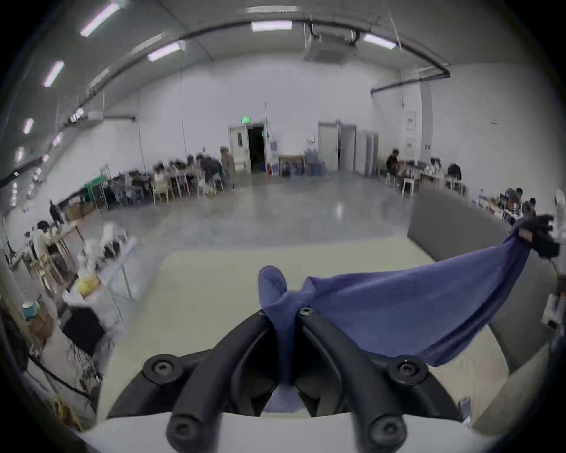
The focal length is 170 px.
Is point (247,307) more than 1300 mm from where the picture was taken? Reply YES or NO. NO
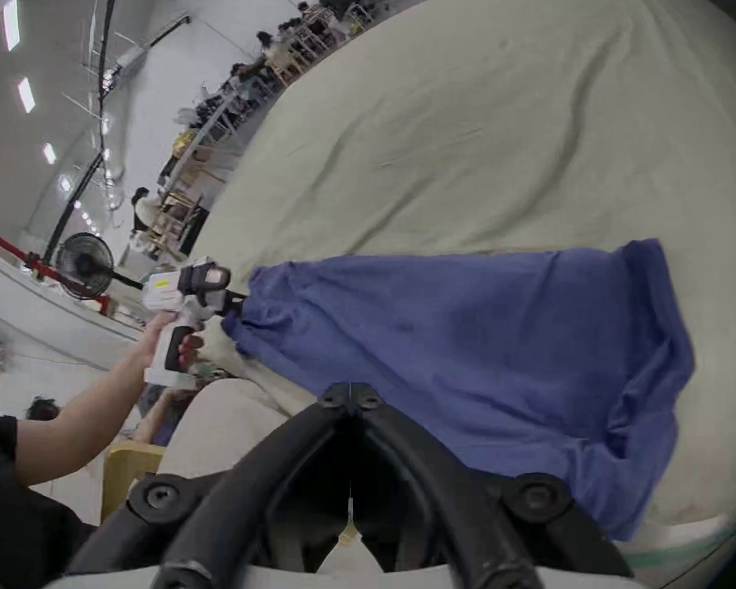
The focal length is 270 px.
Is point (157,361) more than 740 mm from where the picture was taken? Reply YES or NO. NO
